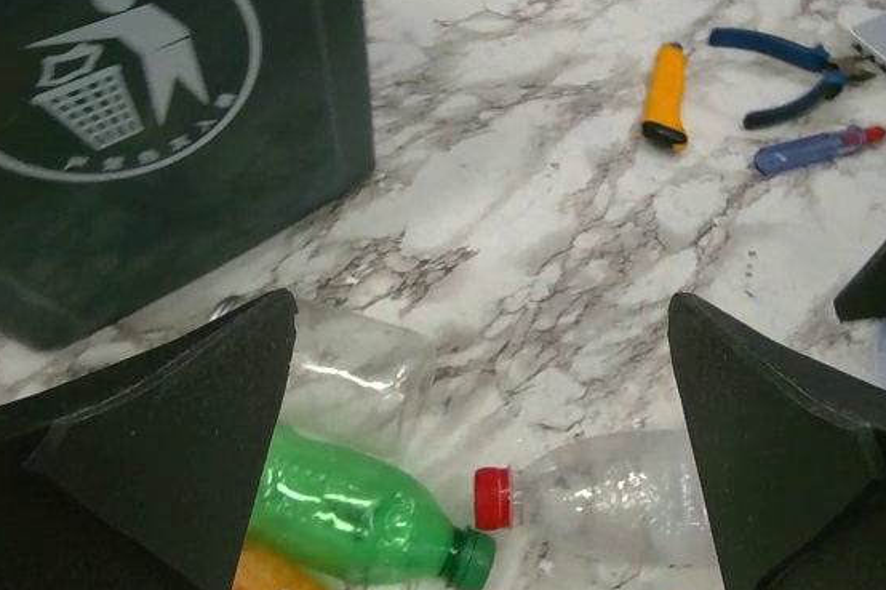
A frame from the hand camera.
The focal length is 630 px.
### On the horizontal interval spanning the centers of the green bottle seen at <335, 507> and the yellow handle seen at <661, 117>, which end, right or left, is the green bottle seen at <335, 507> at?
left

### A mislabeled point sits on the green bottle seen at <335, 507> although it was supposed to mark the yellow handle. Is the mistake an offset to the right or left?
left

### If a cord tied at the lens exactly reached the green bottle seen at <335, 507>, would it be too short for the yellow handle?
yes

